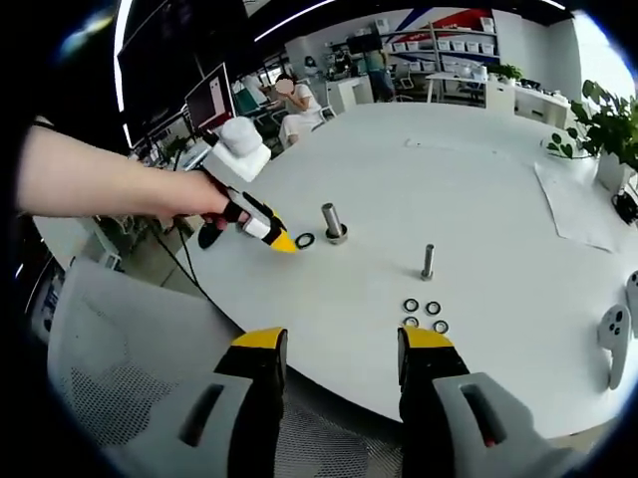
pixel <180, 289> rearward offset from pixel <315, 313> ... 129 cm
range to pixel <340, 352> ... 22 cm
camera range to pixel <394, 251> ... 30 cm
pixel <394, 251> distance from pixel <323, 58> ... 566 cm
